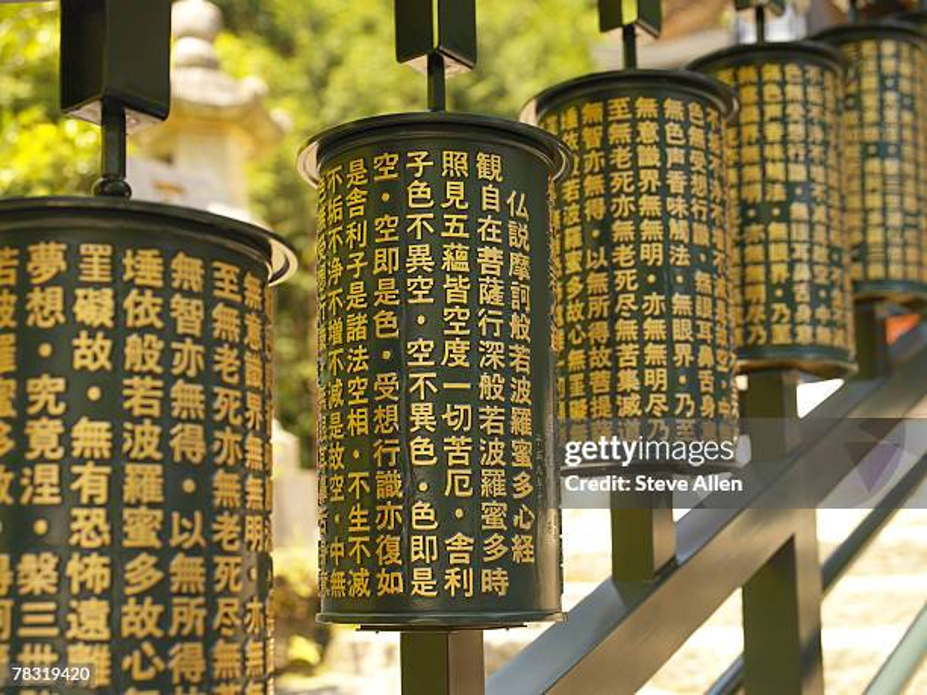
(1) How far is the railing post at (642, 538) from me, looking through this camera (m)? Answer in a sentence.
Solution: It's about 1.92 meters away.
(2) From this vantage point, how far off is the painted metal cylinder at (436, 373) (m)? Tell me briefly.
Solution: 1.46 meters.
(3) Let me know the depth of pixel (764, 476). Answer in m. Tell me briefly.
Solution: Somewhere near 2.13 meters.
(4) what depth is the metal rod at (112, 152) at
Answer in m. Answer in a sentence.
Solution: That's 1.31 meters.
